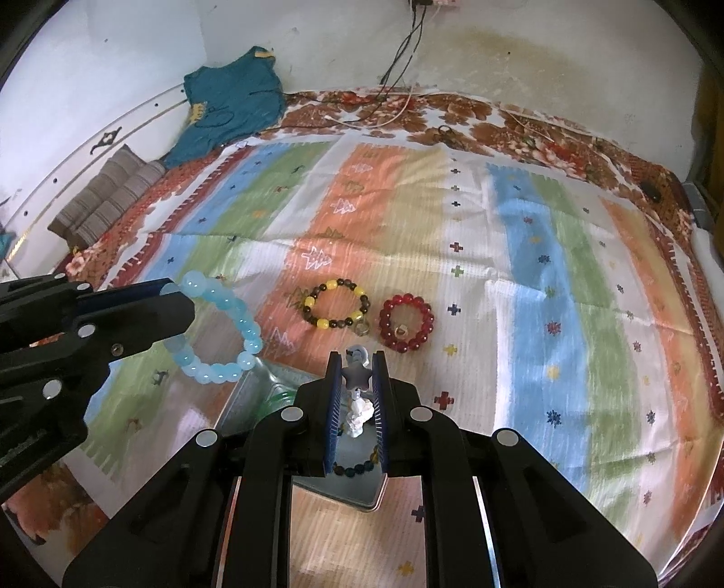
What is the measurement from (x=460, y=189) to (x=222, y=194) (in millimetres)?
497

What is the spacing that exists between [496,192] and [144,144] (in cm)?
112.1

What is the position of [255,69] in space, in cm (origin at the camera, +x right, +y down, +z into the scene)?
(-41.9, -89.9, 76.9)

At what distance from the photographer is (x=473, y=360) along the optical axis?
0.924 feet

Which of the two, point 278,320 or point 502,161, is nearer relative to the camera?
point 278,320

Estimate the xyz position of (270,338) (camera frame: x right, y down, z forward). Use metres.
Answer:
(-0.106, 0.049, 0.312)

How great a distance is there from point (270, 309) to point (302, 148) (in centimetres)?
48.9

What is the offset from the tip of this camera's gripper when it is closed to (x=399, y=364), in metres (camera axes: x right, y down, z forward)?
(0.041, 0.038, 0.165)

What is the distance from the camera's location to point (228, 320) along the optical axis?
32.4 centimetres

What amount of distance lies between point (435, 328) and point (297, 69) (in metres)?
1.109

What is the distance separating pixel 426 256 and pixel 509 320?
0.459 ft

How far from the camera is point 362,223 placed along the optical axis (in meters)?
0.437

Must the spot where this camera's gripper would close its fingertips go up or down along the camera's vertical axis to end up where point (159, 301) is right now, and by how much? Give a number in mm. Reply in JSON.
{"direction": "up", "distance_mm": 34}

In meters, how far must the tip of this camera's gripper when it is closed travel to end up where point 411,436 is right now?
0.058

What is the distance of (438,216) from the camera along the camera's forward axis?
17.07 inches

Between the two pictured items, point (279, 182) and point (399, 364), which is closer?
point (399, 364)

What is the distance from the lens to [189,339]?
0.306 metres

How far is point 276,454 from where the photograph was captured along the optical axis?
6.2 cm

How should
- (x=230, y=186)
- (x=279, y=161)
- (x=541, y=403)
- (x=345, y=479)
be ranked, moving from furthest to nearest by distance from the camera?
(x=279, y=161)
(x=230, y=186)
(x=541, y=403)
(x=345, y=479)

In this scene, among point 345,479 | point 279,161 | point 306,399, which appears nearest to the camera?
point 306,399

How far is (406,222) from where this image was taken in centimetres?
42.9

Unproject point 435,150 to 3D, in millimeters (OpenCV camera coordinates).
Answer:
(176, -347, 583)

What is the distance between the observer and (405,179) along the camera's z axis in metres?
0.511

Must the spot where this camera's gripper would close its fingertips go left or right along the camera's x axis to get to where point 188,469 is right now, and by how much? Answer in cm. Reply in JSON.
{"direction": "left", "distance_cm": 4.6}

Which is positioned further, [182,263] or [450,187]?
[450,187]

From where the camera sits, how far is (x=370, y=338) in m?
0.315

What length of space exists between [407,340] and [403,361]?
0.025 m
